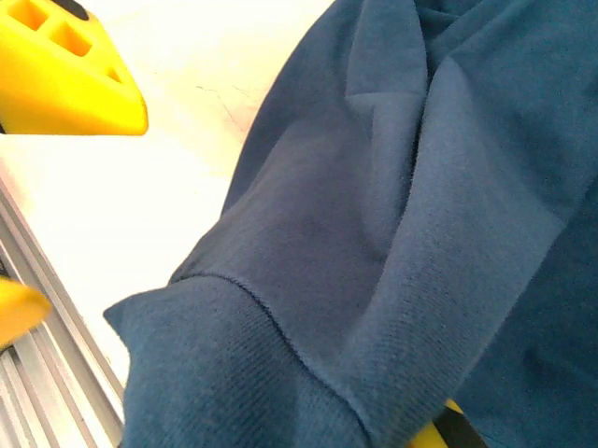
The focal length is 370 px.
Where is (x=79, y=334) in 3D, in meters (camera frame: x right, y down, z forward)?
(-0.185, 0.094, 0.314)

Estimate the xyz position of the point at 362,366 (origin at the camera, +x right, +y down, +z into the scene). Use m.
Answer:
(0.014, 0.029, 0.074)

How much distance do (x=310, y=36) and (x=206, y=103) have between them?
0.401 ft

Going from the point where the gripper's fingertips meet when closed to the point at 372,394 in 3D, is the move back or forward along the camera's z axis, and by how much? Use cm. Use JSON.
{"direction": "back", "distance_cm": 2.7}

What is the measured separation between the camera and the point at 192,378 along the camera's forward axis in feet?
0.220

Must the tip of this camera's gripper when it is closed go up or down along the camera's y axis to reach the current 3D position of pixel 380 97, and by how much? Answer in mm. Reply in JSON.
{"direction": "up", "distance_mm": 109}

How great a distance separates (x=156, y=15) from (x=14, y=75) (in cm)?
36.9

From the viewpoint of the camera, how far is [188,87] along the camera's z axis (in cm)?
36.0

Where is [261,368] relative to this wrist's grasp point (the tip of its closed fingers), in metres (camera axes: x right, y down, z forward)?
(-0.008, -0.006, -0.019)

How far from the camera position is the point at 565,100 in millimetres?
198

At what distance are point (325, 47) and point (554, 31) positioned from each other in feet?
0.455

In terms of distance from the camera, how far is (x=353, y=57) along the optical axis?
234mm

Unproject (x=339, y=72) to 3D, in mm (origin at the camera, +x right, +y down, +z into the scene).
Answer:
(30, -102, 244)

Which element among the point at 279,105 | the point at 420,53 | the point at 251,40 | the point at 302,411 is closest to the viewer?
the point at 302,411

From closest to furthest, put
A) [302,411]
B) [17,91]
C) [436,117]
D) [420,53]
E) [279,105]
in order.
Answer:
[302,411] < [17,91] < [436,117] < [420,53] < [279,105]

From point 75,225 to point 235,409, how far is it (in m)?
0.366

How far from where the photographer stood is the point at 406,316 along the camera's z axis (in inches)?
3.36

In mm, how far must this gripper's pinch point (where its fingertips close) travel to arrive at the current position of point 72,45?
122

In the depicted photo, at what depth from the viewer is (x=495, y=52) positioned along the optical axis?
22.0 centimetres

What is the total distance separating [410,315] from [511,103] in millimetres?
178

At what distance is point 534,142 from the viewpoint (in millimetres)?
194

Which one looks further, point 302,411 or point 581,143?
point 581,143

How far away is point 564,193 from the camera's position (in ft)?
0.598

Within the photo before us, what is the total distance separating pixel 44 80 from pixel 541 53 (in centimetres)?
24.8

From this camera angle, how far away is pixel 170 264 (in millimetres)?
299

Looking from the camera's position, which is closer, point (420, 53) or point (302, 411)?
point (302, 411)

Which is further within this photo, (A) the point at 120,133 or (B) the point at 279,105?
(B) the point at 279,105
